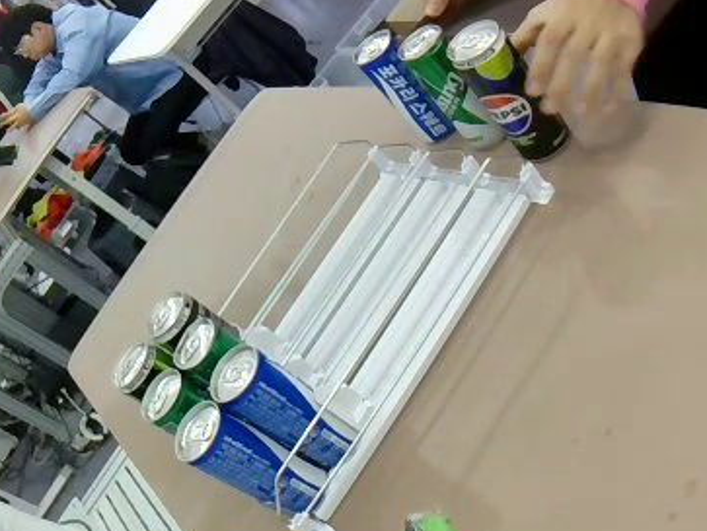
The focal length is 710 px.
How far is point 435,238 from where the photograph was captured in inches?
27.37

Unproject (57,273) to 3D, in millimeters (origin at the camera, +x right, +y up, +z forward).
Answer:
(-1137, -12, 2572)

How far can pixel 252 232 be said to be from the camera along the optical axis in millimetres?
946

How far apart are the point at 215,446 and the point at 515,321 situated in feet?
0.866

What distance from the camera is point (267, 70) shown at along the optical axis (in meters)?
3.105

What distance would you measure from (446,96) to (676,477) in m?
0.429

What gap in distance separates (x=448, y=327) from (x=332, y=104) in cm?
50.6

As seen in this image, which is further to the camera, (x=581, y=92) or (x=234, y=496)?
(x=234, y=496)

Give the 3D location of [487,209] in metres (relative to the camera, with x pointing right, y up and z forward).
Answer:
(0.129, 0.055, 0.670)

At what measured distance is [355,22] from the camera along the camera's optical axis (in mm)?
3412

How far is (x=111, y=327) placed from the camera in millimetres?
1067

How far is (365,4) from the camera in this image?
136.23 inches

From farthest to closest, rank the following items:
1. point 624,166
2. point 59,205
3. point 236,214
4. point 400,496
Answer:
1. point 59,205
2. point 236,214
3. point 624,166
4. point 400,496

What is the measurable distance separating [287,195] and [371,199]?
17.7 centimetres

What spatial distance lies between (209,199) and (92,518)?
55.9cm

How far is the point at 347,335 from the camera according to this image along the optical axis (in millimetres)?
692

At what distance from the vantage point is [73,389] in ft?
9.246

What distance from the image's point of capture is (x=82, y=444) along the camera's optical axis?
267.7 cm

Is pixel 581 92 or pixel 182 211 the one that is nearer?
pixel 581 92

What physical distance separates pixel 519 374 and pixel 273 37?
112.60 inches

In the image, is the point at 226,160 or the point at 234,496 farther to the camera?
the point at 226,160

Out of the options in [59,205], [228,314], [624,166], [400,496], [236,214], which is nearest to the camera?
[400,496]

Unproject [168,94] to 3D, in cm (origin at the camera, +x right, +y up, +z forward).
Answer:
(-77.7, 75.4, 293.1)
